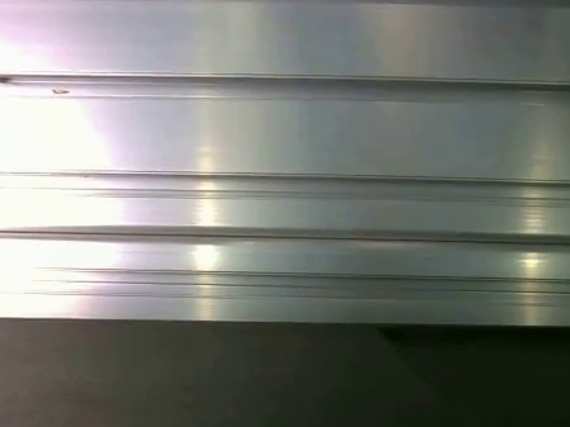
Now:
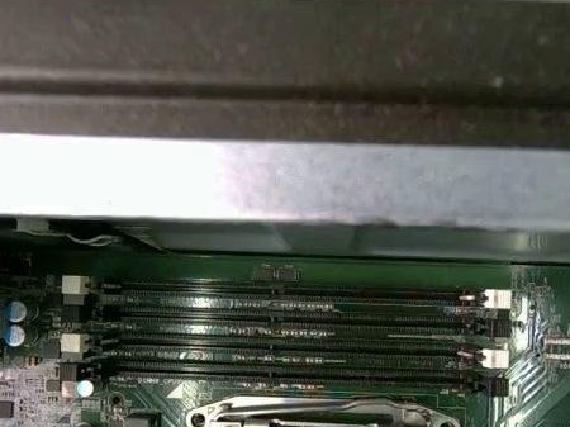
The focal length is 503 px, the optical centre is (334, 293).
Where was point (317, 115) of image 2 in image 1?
out of view
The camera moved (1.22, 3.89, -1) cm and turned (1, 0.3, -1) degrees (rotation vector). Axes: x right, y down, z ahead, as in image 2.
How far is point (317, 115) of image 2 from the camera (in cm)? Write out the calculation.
In image 1: out of view, so can't triangulate
Depth by eye ≈ 4.1 cm
